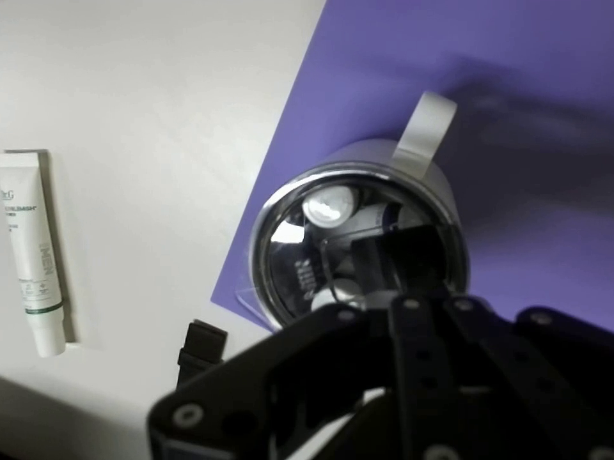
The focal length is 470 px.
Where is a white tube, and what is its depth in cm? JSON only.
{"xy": [16, 165], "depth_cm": 30.7}
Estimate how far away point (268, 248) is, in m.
0.188
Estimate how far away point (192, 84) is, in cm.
27.7
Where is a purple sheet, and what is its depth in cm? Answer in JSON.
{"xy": [584, 158], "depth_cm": 24.3}
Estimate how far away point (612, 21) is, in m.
0.224
